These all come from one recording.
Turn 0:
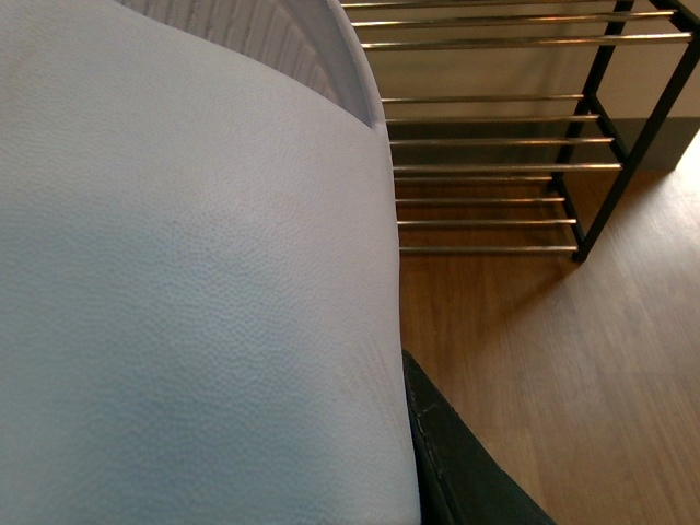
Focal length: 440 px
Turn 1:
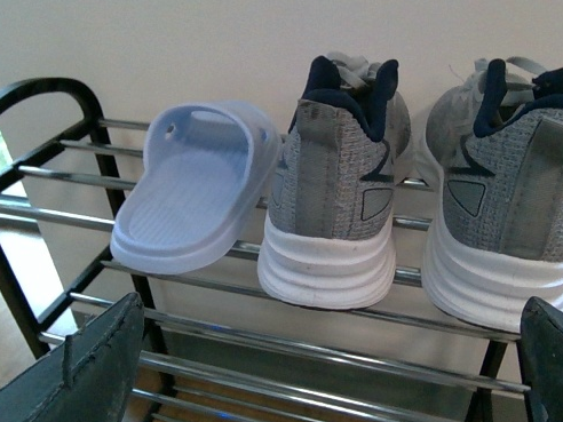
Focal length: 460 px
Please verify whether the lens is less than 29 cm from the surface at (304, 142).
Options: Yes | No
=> Yes
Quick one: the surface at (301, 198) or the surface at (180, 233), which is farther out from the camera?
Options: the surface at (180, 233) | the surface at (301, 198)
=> the surface at (180, 233)
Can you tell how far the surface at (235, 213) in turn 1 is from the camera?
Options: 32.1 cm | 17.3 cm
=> 32.1 cm
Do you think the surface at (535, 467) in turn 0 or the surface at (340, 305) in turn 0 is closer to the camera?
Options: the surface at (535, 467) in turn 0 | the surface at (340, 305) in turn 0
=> the surface at (340, 305) in turn 0
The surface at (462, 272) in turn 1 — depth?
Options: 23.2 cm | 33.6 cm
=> 23.2 cm
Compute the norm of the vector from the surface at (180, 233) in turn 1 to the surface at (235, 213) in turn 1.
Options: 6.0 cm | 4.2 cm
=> 4.2 cm
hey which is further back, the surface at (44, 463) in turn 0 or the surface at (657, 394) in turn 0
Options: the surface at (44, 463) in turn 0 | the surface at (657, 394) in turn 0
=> the surface at (657, 394) in turn 0
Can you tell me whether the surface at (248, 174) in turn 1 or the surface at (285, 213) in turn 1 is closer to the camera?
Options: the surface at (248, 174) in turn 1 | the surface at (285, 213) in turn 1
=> the surface at (285, 213) in turn 1
